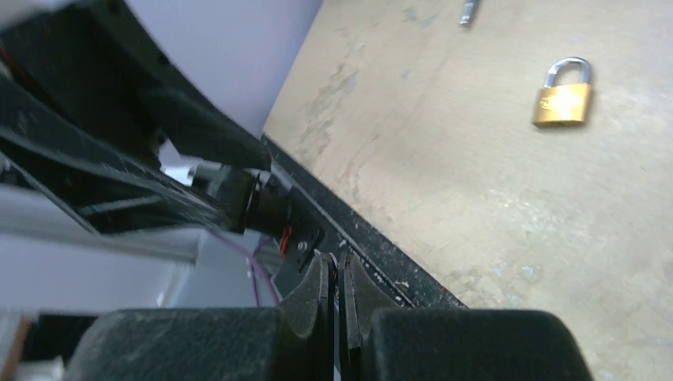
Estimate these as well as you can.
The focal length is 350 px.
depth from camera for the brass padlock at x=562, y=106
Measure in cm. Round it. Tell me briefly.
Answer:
Along the camera's viewing axis, the brass padlock at x=562, y=106 is 27 cm out.
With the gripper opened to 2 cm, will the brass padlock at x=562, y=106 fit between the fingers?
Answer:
no
